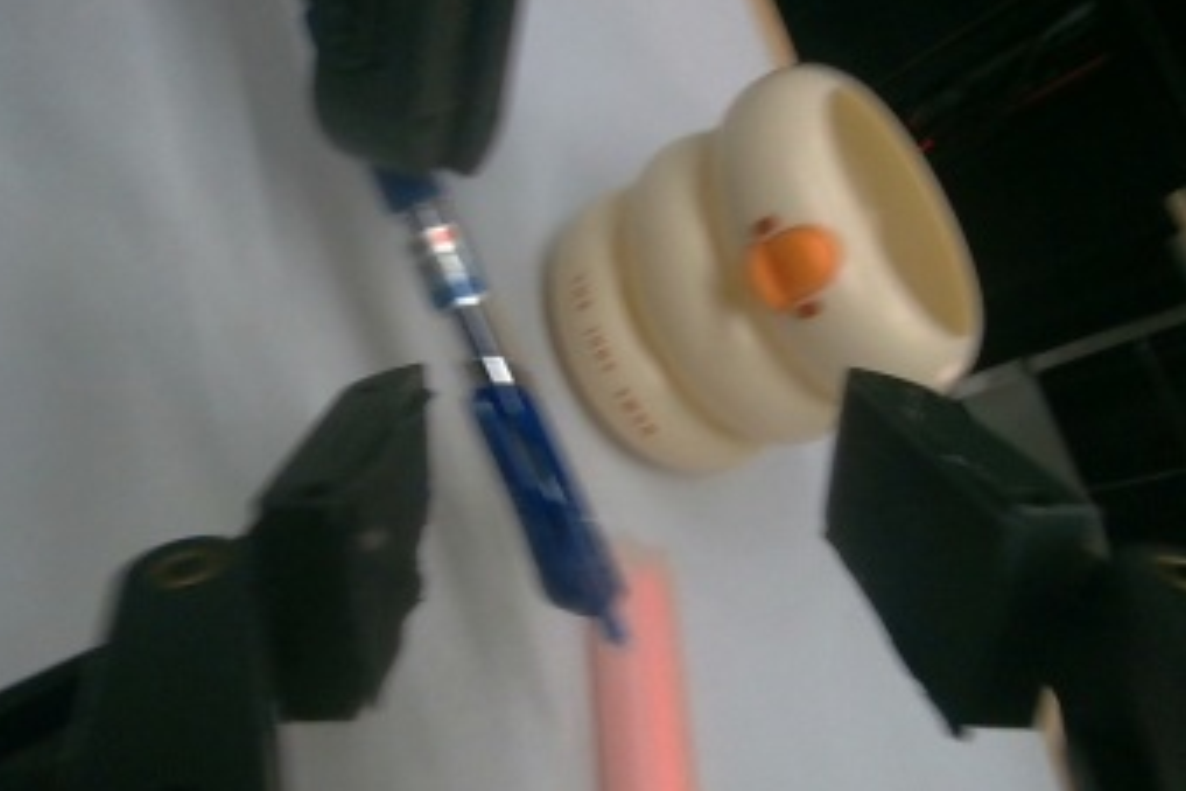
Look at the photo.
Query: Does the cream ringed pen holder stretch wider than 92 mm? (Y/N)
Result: Y
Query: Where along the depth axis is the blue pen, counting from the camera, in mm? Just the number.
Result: 143
